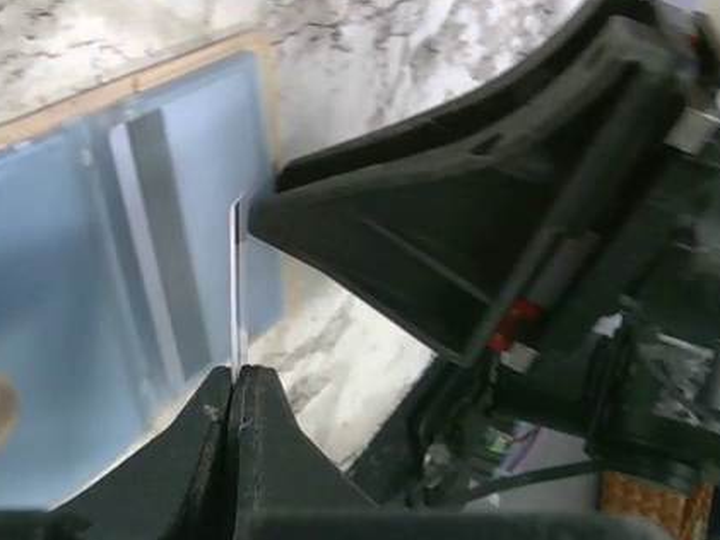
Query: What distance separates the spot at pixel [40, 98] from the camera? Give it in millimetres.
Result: Depth: 177 millimetres.
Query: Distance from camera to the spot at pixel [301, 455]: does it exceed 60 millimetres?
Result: Yes.
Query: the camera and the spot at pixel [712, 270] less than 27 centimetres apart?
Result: Yes.
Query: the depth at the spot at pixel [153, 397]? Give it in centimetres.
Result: The spot at pixel [153, 397] sits about 22.2 centimetres away.
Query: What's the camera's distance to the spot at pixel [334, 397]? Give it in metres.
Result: Close to 0.325 metres.
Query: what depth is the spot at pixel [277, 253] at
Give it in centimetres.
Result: I'd say 27.0 centimetres.
